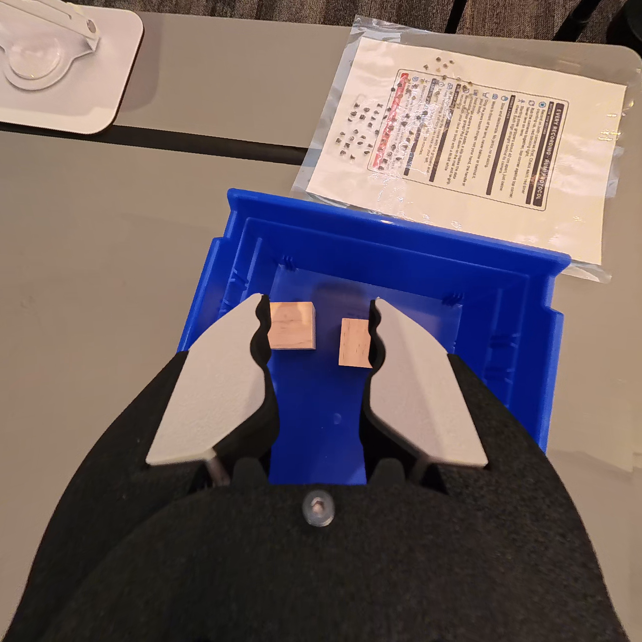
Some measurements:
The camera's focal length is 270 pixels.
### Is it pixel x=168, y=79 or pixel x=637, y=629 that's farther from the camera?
pixel x=168, y=79

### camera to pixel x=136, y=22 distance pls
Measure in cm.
32.2 cm

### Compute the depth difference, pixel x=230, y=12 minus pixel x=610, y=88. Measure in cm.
93.9 cm

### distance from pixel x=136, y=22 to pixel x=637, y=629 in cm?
77.1 cm

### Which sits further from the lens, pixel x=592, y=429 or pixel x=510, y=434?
pixel x=592, y=429

